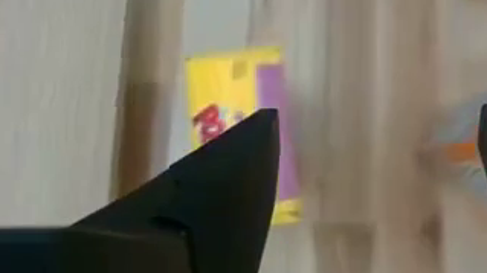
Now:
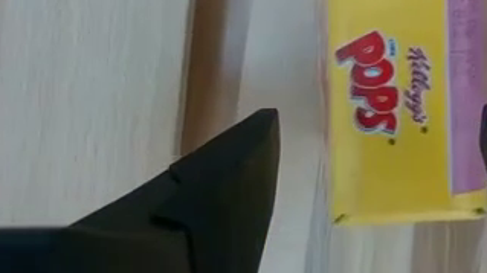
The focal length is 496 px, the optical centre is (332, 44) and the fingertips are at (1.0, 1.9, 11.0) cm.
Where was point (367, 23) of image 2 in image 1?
[208, 99]
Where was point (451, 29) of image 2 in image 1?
[260, 97]
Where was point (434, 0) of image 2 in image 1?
[249, 81]
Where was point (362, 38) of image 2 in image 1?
[206, 108]
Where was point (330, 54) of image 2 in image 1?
[189, 121]
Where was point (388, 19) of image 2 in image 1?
[221, 95]
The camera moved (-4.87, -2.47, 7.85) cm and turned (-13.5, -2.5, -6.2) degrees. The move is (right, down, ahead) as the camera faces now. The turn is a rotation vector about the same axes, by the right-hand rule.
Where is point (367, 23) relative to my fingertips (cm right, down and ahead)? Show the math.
In image 1: (208, 99)
Lens distortion: small
With the camera's turn undone = (208, 99) rotated by (13.5, 2.5, 6.2) degrees = (231, -31)
Disparity in x = 231 - 367 = -136 px
Pixels from centre = 231 - 332 = -101 px
Depth = (focal length * move right - pixels from centre * move ahead) / disparity = (496 * (-4.87) - (-101) * 7.85) / (-136) = (-2415.52 - (-792.85)) / (-136) = -1622.67 / (-136) = 11.9 cm
Right of the camera = (x - centre x) * depth / focal length = (367 - 332) * 11.9 / 496 = 0.8 cm
Down from the camera = (y - centre y) * depth / focal length = (23 - 44) * 11.9 / 496 = -0.5 cm
Offset = (right, down, depth) - fingertips = (0.8, -0.5, 11.9) - (1.0, 1.9, 11.0) = (-0.2, -2.4, 0.9) cm
Would the fingertips close on that exact spot? no
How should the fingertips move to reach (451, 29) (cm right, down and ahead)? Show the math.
In image 1: (260, 97)
Lens distortion: small
With the camera's turn undone = (260, 97) rotated by (13.5, 2.5, 6.2) degrees = (283, -27)
Disparity in x = 283 - 451 = -168 px
Pixels from centre = 283 - 332 = -49 px
Depth = (focal length * move right - pixels from centre * move ahead) / disparity = (496 * (-4.87) - (-49) * 7.85) / (-168) = (-2415.52 - (-384.65)) / (-168) = -2030.87 / (-168) = 12.1 cm
Right of the camera = (x - centre x) * depth / focal length = (451 - 332) * 12.1 / 496 = 2.9 cm
Down from the camera = (y - centre y) * depth / focal length = (29 - 44) * 12.1 / 496 = -0.4 cm
Offset = (right, down, depth) - fingertips = (2.9, -0.4, 12.1) - (1.0, 1.9, 11.0) = (1.9, -2.3, 1.1) cm
Would the fingertips close on that exact spot? no
